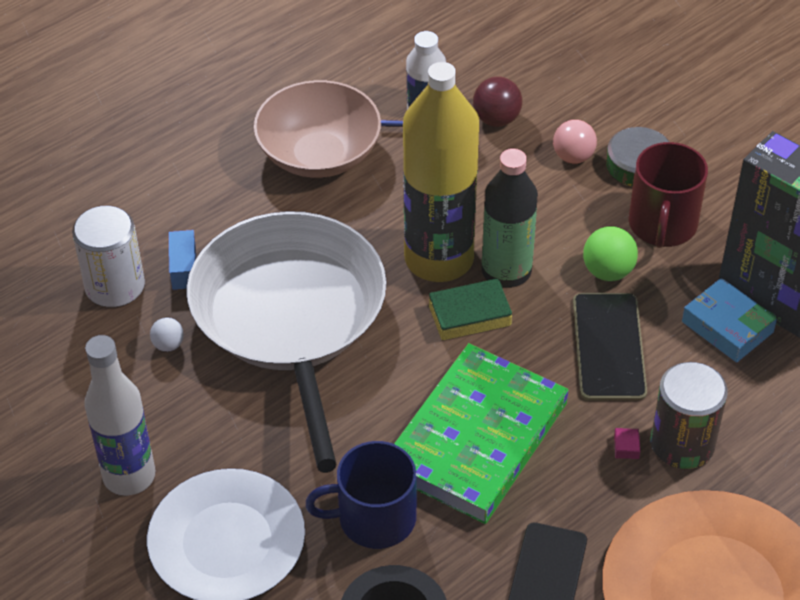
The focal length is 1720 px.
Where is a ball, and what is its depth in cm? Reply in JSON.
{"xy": [575, 141], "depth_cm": 222.3}
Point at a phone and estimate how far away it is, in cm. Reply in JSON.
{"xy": [609, 347], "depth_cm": 205.4}
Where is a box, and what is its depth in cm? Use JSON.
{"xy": [729, 320], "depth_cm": 205.4}
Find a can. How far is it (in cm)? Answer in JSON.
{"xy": [108, 256], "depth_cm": 203.7}
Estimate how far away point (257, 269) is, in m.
2.144
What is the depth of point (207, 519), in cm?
190.7
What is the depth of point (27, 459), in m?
1.966
